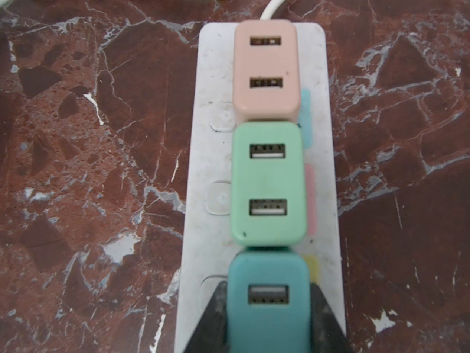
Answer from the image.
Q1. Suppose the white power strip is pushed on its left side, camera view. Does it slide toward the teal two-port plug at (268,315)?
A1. yes

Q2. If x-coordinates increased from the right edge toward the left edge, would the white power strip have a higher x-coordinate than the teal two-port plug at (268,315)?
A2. yes

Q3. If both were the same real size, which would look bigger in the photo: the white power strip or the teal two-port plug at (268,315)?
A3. the teal two-port plug

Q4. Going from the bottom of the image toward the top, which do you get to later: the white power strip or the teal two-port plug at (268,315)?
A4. the white power strip

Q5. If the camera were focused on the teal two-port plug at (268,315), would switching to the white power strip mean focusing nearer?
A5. no

